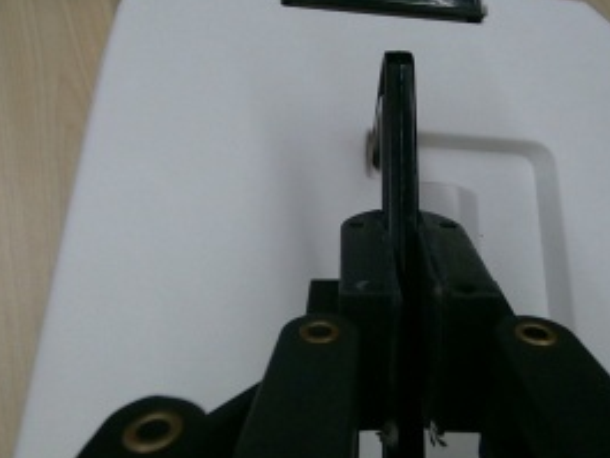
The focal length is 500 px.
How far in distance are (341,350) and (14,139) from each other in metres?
0.336

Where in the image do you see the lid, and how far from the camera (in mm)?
[206,169], 147 mm

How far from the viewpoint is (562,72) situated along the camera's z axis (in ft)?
0.542

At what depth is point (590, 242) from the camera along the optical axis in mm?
149

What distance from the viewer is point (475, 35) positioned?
0.551 ft

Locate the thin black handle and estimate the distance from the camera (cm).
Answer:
[397,111], 10.5 cm

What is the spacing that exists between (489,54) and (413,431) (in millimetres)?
134

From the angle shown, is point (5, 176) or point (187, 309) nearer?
point (187, 309)

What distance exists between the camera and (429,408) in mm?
78

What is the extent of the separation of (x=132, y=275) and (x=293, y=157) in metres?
0.056

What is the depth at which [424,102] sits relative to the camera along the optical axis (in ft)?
0.528

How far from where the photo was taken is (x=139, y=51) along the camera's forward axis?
161 mm

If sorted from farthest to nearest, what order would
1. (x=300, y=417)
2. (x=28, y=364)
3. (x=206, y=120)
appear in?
(x=28, y=364), (x=206, y=120), (x=300, y=417)

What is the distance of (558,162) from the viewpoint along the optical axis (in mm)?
157

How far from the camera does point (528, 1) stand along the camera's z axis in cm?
17.3

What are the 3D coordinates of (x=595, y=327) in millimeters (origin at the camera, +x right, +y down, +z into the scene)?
(83, 28, 137)

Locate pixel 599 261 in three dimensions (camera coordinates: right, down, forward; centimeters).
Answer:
(9.1, 1.0, 14.6)

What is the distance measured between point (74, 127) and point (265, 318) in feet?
0.882

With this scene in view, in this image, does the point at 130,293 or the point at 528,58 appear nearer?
the point at 130,293
